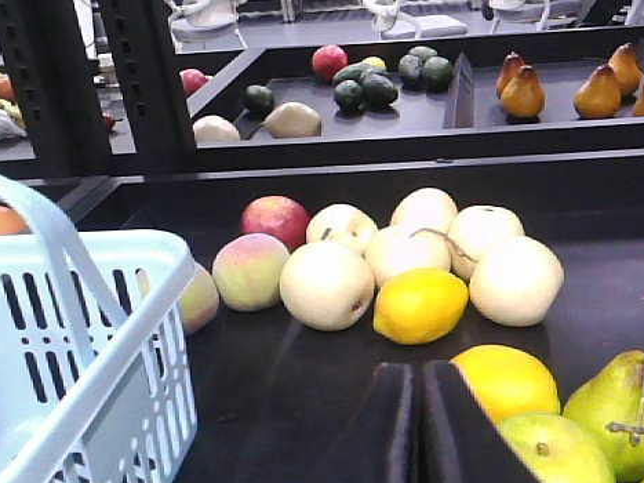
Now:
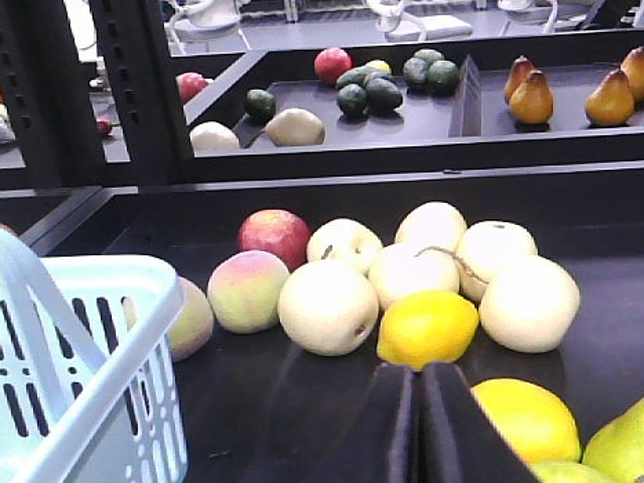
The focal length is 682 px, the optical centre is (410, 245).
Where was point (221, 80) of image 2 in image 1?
[221, 76]
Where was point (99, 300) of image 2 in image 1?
[115, 272]
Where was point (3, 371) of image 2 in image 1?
[24, 340]
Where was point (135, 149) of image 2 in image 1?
[142, 140]
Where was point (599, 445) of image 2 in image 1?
[576, 401]
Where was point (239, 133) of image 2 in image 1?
[239, 126]
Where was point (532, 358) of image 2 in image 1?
[519, 330]
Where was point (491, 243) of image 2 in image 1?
[481, 225]
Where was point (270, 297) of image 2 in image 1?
[272, 276]
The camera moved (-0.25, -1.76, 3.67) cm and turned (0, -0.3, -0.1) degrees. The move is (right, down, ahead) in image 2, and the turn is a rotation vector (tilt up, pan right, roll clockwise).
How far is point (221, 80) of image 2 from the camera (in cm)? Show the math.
Match in image 1: (221, 76)
Lens distortion: small
Corrected for the turn = (221, 76) rotated by (0, 0.3, 0.1) degrees = (225, 76)
Parallax in x = 225 - 221 = 4 px, too small to triangulate
Depth by eye ≈ 130.9 cm
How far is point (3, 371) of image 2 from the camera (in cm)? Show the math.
Match in image 1: (24, 340)
Lens distortion: small
Corrected for the turn = (24, 340) rotated by (0, 0.3, 0.1) degrees = (29, 339)
Parallax in y = 339 - 371 = -32 px
Pixels from centre = 339 - 245 = 94 px
Depth = (focal length · move down - pixels from centre · move ahead) / parallax = (682 · (-1.76) - 94 · 3.67) / (-32) = (-1200.32 - 344.98) / (-32) = -1545.3 / (-32) = 48.3 cm
